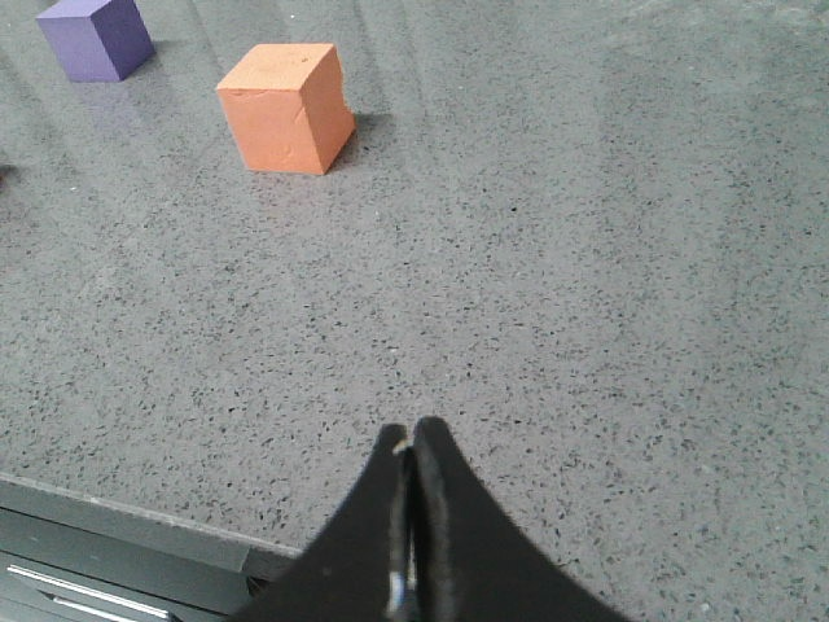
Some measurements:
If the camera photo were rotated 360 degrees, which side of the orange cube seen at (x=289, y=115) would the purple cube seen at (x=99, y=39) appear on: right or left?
left

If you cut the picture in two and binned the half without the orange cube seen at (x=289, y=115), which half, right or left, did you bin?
right

